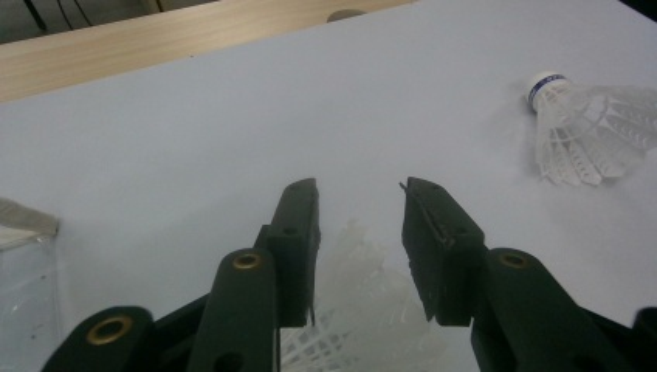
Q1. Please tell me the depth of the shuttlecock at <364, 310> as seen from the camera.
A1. 15.7 centimetres

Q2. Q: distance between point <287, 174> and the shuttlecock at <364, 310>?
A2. 8.6 centimetres

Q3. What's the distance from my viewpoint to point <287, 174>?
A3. 19.6 centimetres

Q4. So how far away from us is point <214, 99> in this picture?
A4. 22.3 centimetres

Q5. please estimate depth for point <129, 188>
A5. 18.4 centimetres

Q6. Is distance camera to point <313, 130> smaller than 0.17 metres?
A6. no

